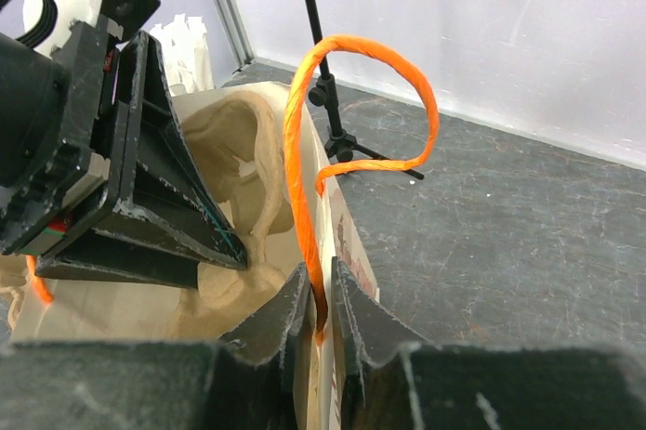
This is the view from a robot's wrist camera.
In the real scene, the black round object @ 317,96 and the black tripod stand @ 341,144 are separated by 8.2cm, point to point.
